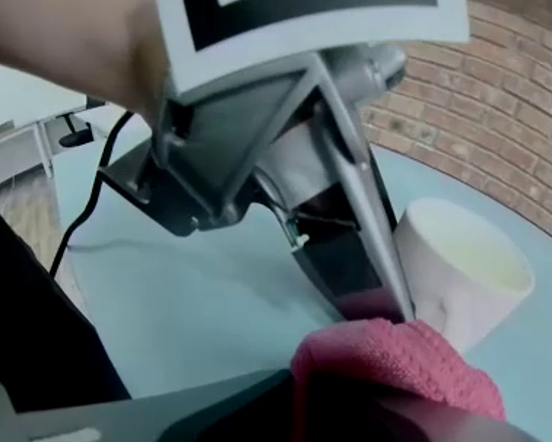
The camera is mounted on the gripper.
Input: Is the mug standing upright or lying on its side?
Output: It appears to be standing upright.
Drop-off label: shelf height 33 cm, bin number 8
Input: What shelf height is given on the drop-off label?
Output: 33 cm
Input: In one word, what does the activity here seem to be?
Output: Manipulation
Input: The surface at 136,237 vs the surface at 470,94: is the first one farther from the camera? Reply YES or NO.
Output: NO
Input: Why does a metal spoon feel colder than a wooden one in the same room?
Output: Metal conducts heat away from your hand faster than wood does.
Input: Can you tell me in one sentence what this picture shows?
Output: A close-up view over a light blue table shows a hand-held gripper device with a person's arm behind it, a pink cloth, a white mug and a brick wall in the background.
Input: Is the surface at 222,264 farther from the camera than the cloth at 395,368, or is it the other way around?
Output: The surface at 222,264
